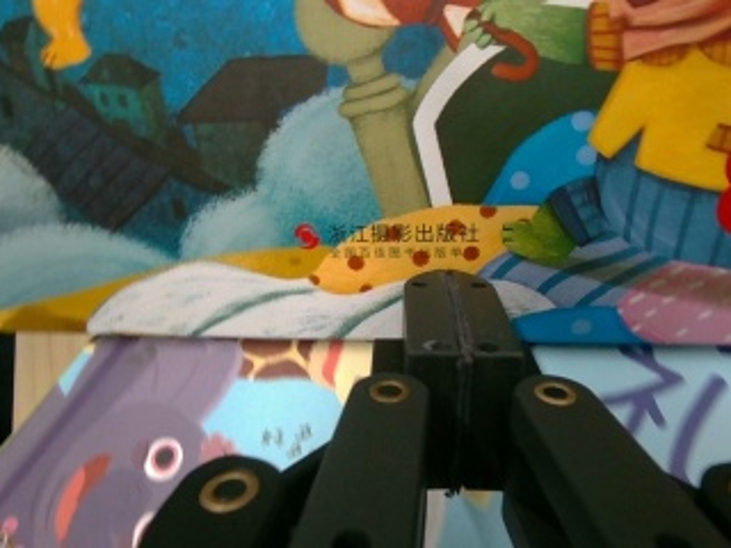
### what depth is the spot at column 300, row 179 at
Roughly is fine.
14 cm

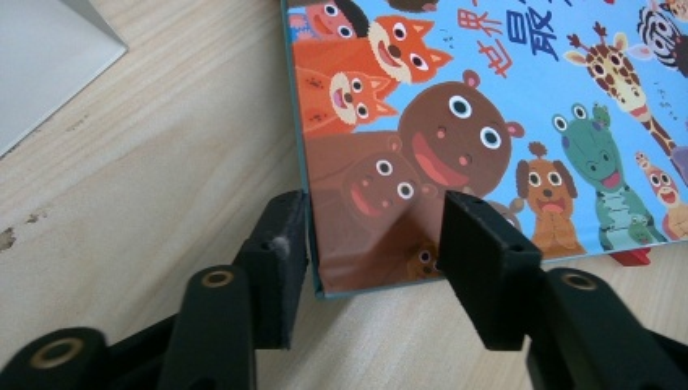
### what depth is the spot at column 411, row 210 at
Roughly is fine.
11 cm

